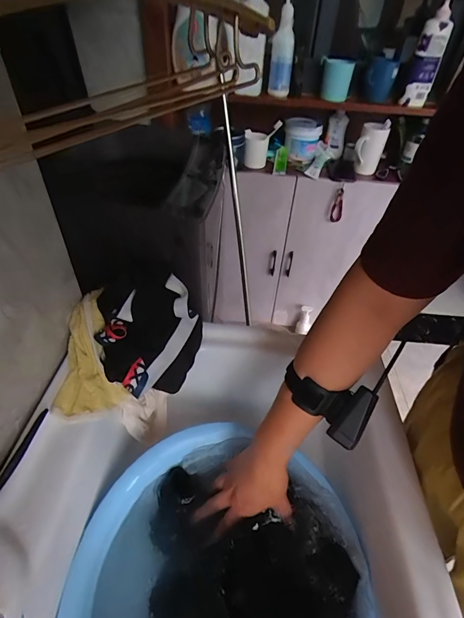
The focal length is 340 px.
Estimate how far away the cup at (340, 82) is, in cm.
100.4
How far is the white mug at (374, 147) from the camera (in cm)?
112.2
